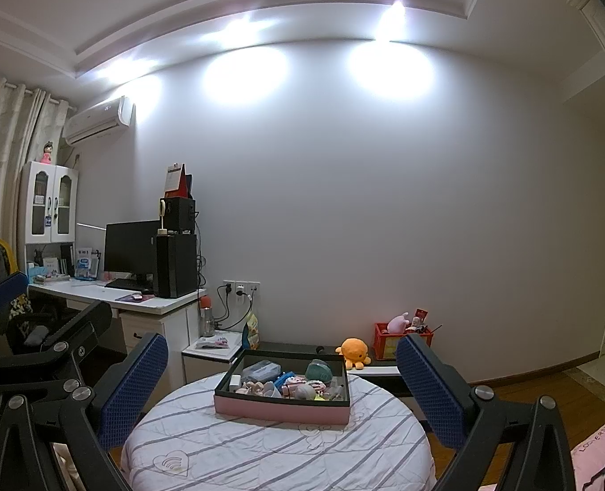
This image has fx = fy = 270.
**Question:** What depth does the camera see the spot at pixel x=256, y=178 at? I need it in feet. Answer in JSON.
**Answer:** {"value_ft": 5.5}

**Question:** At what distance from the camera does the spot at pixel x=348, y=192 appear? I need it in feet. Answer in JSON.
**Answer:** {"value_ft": 5.4}

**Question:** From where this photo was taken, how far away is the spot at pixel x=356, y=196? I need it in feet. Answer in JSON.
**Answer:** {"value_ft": 5.3}

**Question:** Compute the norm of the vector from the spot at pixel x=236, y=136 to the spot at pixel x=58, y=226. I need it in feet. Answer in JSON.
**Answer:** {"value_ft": 5.8}

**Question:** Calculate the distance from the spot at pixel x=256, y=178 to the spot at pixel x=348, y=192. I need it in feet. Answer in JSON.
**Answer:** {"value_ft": 1.9}

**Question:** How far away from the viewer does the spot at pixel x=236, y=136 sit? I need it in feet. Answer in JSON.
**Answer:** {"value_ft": 5.6}

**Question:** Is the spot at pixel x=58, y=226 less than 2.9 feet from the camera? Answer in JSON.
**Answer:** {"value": false}

